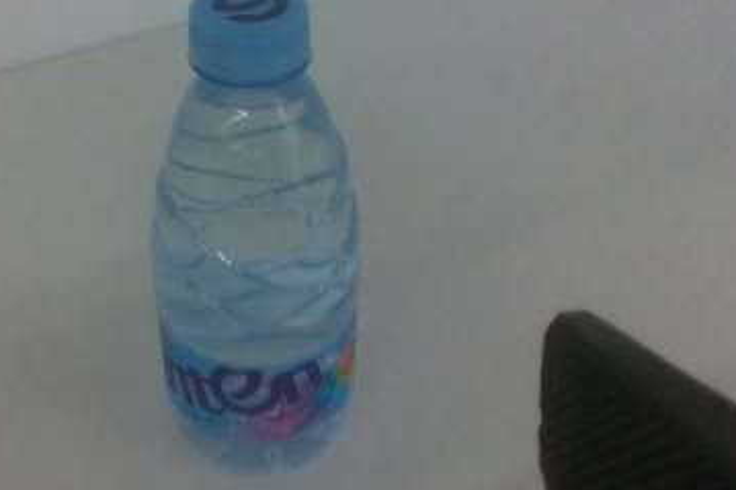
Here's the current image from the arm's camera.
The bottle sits 0.127m from the gripper's fingertips.
